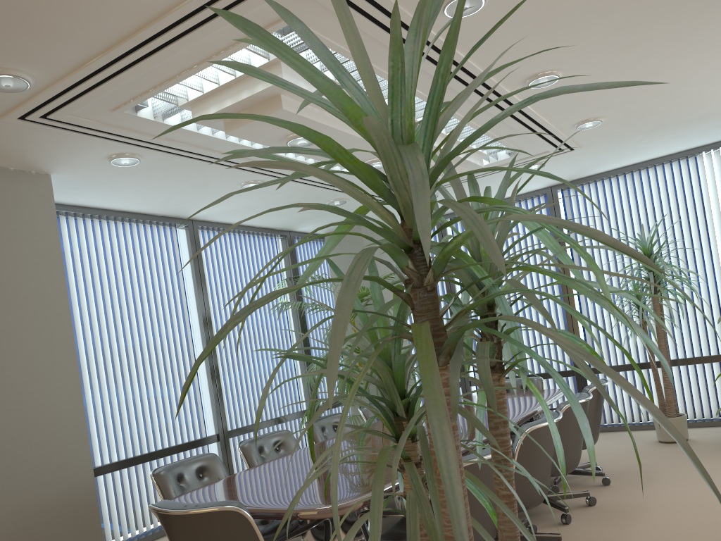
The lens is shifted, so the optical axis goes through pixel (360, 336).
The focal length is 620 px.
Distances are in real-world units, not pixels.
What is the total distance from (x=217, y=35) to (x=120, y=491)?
13.3 feet

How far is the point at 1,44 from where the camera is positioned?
279 centimetres

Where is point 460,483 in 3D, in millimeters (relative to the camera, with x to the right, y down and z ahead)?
(109, 161, 682)

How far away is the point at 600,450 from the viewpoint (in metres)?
6.52

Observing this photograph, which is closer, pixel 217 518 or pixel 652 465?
pixel 217 518

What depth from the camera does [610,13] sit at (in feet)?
11.1

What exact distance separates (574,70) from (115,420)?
15.2 ft

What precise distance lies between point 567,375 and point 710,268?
6.46 feet

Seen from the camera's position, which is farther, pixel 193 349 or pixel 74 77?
pixel 193 349

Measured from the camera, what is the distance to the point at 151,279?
6.16 m

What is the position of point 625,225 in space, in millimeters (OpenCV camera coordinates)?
(3121, -1304, 7310)

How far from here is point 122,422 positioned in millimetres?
5675

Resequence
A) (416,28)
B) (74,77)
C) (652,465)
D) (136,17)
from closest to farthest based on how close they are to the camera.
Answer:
(416,28)
(136,17)
(74,77)
(652,465)

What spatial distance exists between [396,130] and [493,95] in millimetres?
3740

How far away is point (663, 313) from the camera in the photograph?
6473mm

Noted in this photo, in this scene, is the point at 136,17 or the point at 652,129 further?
the point at 652,129

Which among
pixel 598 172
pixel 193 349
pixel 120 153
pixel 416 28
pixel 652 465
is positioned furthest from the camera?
pixel 598 172

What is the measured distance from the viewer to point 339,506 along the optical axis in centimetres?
288

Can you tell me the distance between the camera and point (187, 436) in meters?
6.28

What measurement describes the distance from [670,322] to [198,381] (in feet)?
17.4

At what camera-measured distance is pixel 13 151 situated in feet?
13.2

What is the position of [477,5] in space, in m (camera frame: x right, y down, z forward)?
(0.57, -1.61, 3.03)

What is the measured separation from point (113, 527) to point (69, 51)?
397 centimetres
